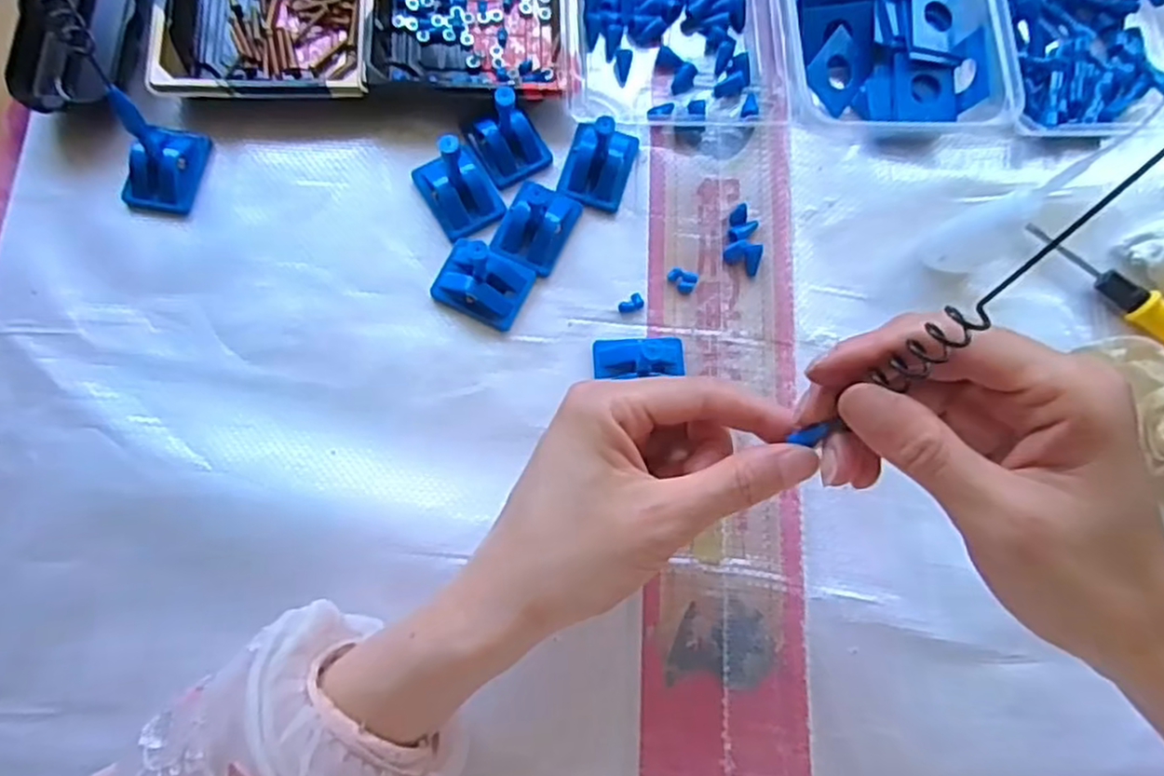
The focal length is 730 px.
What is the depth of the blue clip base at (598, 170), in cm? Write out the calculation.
Edges: (612, 119), (583, 206)
Actual size ≈ 4.8 cm
Size in the image = sqrt((612 - 583)^2 + (206 - 119)^2) = 92 px
Depth = focal length * actual size / size in the image = 730 * 4.8 / 92 = 38.1 cm
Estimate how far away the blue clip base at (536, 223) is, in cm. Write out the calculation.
Edges: (556, 190), (518, 260)
Actual size ≈ 4.0 cm
Size in the image = sqrt((556 - 518)^2 + (260 - 190)^2) = 80 px
Depth = focal length * actual size / size in the image = 730 * 4.0 / 80 = 36.5 cm
